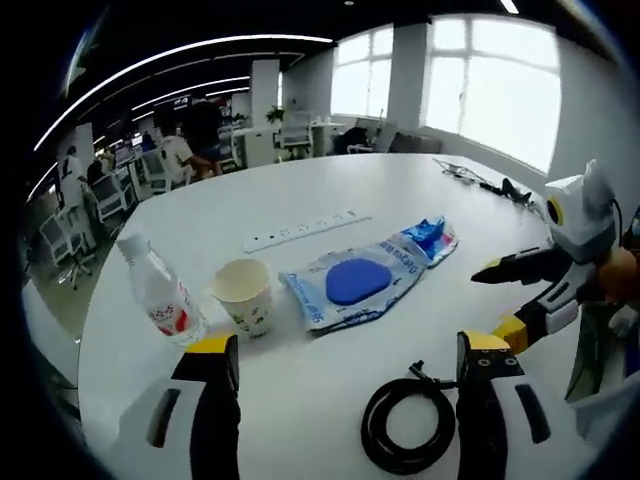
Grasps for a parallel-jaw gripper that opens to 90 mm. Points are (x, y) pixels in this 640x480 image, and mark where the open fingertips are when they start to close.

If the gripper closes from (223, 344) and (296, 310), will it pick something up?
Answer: No

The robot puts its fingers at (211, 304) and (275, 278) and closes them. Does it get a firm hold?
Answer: Yes

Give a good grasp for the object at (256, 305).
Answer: [[213, 312], [279, 285]]

